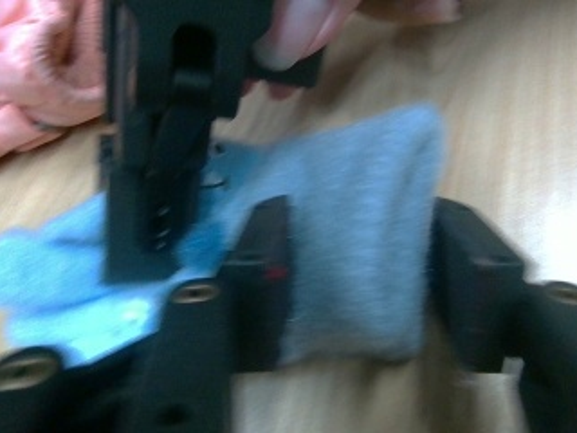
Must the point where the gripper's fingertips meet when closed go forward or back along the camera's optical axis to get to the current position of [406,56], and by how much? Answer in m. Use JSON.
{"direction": "forward", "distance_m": 0.037}

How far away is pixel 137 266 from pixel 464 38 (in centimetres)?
13.9

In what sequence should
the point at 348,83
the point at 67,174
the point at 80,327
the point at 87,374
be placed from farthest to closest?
the point at 67,174 > the point at 348,83 > the point at 80,327 > the point at 87,374

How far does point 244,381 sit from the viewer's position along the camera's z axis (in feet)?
0.348

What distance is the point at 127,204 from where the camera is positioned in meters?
0.103

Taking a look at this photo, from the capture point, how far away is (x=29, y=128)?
7.14 inches

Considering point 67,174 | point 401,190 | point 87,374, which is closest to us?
point 87,374

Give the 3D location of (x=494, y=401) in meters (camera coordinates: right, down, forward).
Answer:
(0.048, 0.043, 0.086)

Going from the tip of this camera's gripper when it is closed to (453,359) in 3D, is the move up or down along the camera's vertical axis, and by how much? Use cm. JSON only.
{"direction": "down", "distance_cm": 2.8}

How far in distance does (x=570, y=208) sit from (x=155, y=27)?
0.109 metres

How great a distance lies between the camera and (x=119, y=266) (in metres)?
0.110

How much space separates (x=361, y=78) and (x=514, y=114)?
0.191ft

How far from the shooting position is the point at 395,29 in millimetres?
159

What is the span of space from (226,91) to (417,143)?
43mm

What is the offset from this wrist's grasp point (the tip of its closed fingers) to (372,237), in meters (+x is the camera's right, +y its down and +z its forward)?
(-0.003, -0.003, -0.034)

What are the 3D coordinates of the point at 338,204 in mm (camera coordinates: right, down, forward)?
(11, -3, 86)

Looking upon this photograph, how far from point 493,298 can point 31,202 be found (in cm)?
19.2

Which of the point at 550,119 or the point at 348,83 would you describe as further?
the point at 348,83

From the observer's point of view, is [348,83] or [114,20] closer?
[114,20]

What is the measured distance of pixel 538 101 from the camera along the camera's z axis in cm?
11.9

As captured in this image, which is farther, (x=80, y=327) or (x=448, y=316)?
(x=80, y=327)

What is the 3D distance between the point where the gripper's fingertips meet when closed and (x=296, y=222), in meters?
0.027

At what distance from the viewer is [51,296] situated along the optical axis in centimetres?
10.9

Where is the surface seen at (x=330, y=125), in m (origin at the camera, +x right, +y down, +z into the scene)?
(0.016, -0.034, 0.145)

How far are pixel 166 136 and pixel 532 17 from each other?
139 mm

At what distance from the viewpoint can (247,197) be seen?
0.114 metres

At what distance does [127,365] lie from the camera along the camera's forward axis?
67 mm
